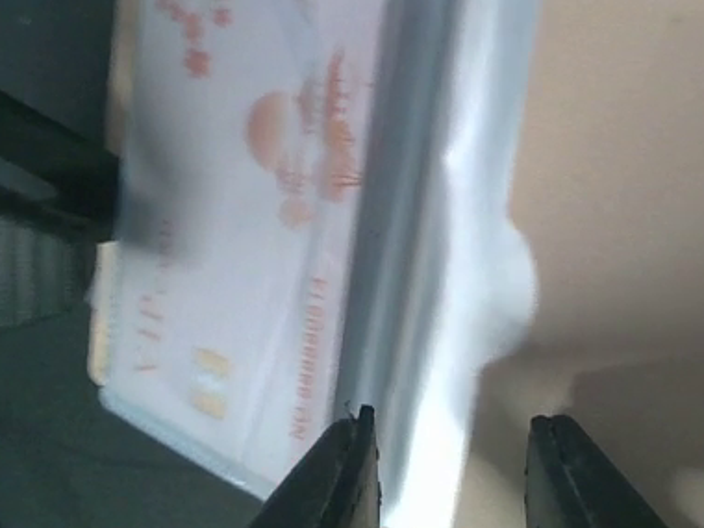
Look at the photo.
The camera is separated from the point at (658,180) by 8.8 centimeters.
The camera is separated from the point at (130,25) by 16.2 centimeters.
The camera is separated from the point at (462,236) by 10.7 centimeters.
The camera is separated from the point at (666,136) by 8.7 centimeters.
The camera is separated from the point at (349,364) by 11.7 centimeters.
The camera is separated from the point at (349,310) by 11.4 centimeters.
